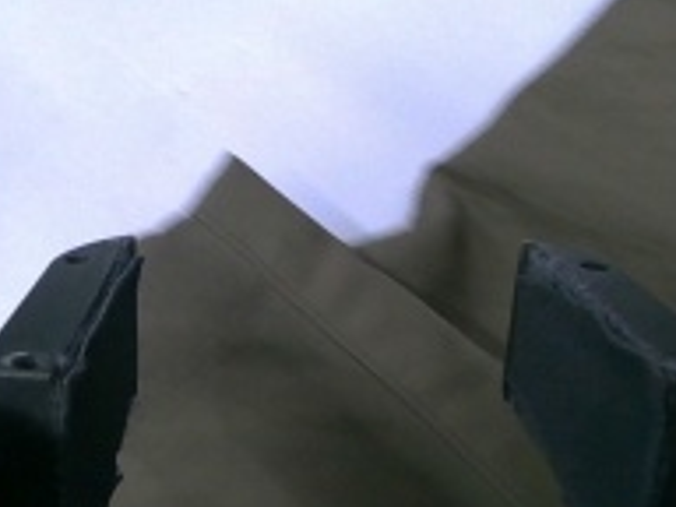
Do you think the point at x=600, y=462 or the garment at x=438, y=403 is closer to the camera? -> The point at x=600, y=462.
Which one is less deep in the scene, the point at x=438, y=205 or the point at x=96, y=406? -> The point at x=96, y=406.
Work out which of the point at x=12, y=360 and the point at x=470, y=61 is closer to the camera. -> The point at x=12, y=360.
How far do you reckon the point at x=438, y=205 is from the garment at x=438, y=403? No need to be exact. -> 0.05 meters.
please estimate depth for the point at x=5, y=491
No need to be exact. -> 0.07 meters.
